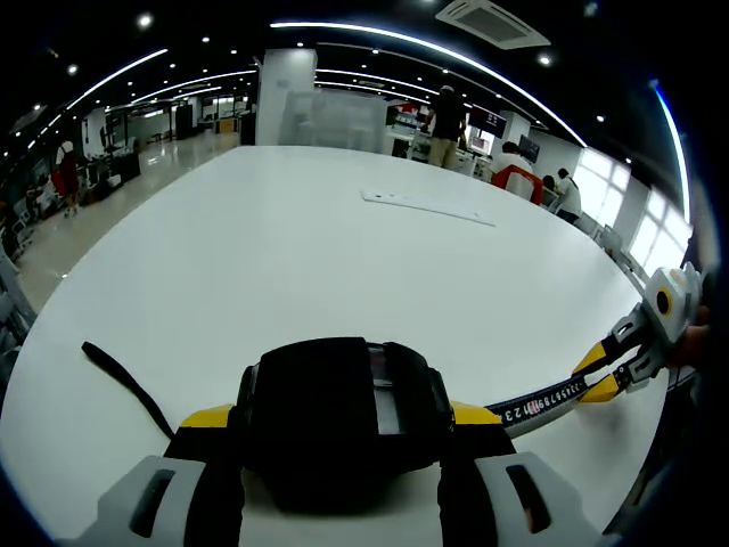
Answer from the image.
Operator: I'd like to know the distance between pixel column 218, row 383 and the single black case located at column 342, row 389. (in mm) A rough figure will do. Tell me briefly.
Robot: Somewhere around 115 mm.
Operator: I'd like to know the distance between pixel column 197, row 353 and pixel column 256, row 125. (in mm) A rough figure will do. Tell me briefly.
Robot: Somewhere around 5693 mm.
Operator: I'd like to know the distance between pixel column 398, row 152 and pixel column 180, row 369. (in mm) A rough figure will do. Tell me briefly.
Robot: Somewhere around 3968 mm.
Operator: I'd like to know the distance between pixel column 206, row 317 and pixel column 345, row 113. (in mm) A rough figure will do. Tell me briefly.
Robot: Somewhere around 1049 mm.
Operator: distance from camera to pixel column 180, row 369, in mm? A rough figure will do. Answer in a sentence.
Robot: The camera is 131 mm from pixel column 180, row 369.
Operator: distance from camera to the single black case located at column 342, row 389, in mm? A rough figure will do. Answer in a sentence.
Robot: It's roughly 62 mm from the lens.
